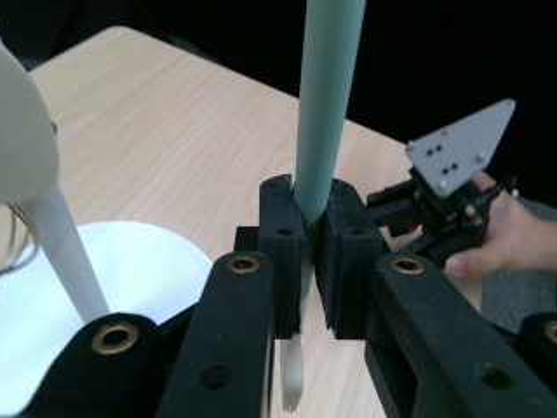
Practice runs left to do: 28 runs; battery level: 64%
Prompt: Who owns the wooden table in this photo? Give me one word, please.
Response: Unknown

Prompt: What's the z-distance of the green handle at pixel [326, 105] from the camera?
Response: I'd estimate 7.5 centimeters.

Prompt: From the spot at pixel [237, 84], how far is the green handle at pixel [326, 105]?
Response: Roughly 50.0 centimeters in a straight line.

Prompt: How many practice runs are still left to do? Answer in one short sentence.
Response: There are 28 practice runs left to do.

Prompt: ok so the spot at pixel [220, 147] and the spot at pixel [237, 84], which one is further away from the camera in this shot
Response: The spot at pixel [237, 84], it's more distant.

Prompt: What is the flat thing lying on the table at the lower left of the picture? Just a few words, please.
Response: A flat, round white disc

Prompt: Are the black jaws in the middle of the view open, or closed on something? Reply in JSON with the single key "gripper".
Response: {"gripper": "closed"}

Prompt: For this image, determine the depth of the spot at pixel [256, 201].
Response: Close to 41.8 centimeters.

